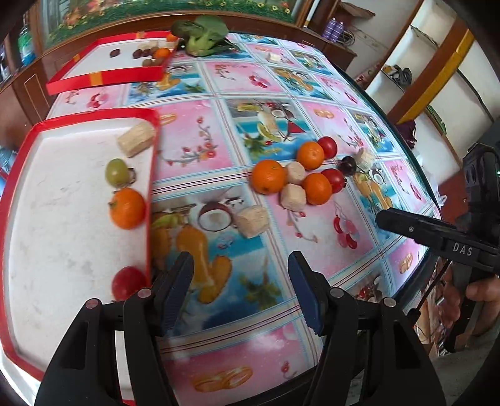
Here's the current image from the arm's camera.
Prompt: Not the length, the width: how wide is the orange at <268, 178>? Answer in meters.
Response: It measures about 0.035 m.

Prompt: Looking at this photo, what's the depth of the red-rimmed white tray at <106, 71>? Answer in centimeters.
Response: Close to 20.3 cm.

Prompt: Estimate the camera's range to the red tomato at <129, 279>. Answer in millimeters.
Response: Its depth is about 117 mm.

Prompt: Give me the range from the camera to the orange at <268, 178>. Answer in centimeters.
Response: That's 18.3 cm.

